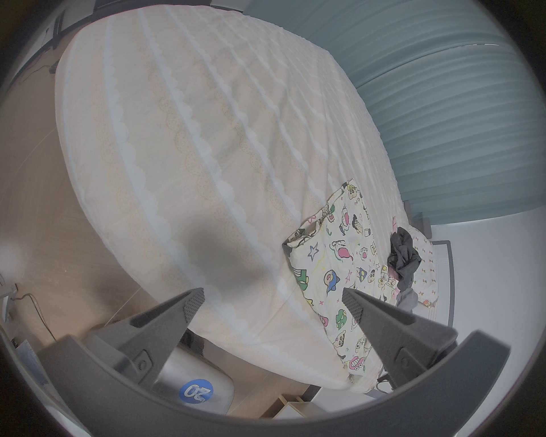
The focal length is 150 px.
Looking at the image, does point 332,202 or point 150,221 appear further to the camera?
point 332,202

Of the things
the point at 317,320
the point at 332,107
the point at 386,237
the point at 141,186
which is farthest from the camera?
the point at 386,237

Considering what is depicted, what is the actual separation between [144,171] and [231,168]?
3.77 inches

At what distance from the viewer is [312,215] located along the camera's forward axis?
0.243 meters

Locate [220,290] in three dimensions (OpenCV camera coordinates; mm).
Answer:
(-56, 79, 147)

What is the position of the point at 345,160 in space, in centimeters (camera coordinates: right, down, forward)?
(20.2, -16.1, 36.9)

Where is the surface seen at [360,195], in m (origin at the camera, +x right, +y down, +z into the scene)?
(0.245, -0.064, 0.371)

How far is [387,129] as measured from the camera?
3.350 feet

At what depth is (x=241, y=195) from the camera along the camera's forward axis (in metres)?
0.174

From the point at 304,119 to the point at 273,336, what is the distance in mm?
399

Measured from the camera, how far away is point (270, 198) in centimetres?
19.9

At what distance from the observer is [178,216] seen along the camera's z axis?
5.14 inches

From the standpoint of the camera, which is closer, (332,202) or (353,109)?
(332,202)

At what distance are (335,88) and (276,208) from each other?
66.7 cm

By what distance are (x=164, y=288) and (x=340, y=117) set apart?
62.0 centimetres

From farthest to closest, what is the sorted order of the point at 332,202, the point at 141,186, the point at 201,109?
the point at 332,202 → the point at 201,109 → the point at 141,186

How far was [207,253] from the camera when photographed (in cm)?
14.4

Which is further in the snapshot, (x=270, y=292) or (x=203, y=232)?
(x=270, y=292)

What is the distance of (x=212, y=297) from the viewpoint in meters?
0.141

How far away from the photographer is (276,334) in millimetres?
178

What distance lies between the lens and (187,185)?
13.8cm

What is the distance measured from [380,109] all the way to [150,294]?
5.703 ft

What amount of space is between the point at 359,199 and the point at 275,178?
0.935ft
